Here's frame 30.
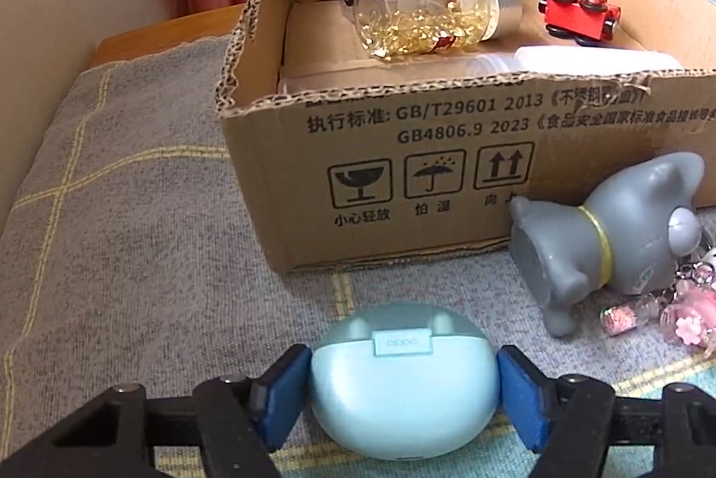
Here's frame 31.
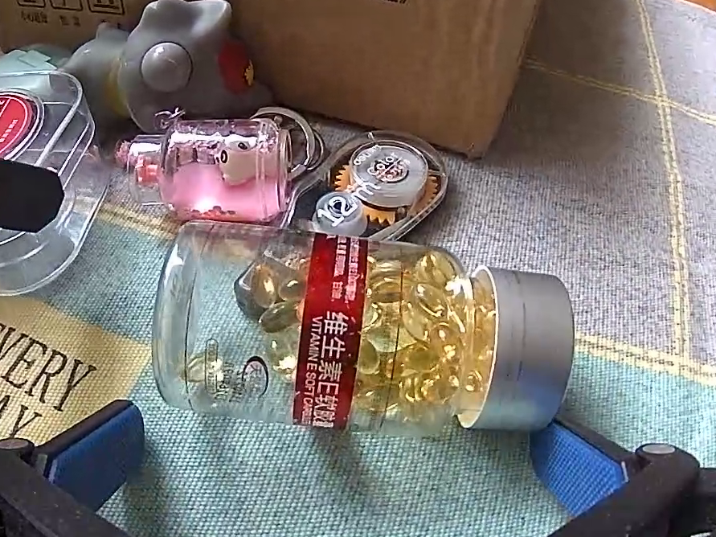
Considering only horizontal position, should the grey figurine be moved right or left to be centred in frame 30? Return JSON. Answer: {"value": "left"}
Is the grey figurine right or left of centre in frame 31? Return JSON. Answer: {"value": "left"}
